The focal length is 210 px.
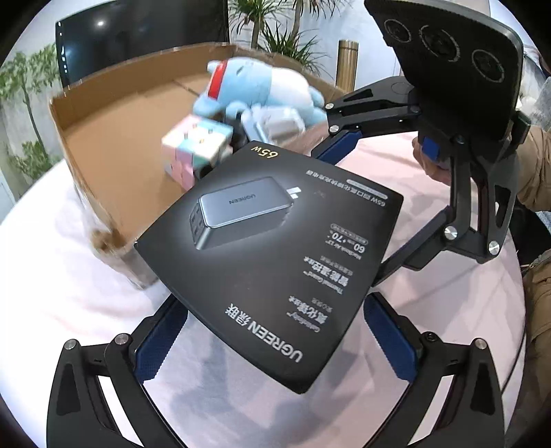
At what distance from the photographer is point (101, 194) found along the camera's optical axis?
195mm

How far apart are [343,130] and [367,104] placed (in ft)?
0.114

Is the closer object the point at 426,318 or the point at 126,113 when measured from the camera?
the point at 426,318

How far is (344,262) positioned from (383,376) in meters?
0.128

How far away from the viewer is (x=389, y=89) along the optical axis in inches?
4.84

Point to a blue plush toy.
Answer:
[265,93]

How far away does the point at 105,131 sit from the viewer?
0.244m

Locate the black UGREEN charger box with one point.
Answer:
(272, 262)

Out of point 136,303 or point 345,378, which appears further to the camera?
point 136,303

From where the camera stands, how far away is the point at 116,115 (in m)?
0.267

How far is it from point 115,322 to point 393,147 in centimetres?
54.9

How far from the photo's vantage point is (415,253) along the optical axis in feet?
0.367

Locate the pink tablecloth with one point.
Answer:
[69, 276]

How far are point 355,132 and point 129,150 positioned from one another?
294 millimetres

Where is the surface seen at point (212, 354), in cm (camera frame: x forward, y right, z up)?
(14.8, -5.1, -10.8)

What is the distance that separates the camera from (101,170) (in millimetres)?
210

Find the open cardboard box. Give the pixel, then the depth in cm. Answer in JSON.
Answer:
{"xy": [103, 172], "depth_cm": 21.0}

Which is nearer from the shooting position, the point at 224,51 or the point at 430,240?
the point at 430,240

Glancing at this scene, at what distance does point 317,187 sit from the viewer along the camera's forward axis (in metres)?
0.133

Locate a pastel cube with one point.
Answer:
(196,148)

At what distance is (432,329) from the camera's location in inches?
5.83

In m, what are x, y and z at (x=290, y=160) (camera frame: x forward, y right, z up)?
(0.153, 0.013, 0.050)
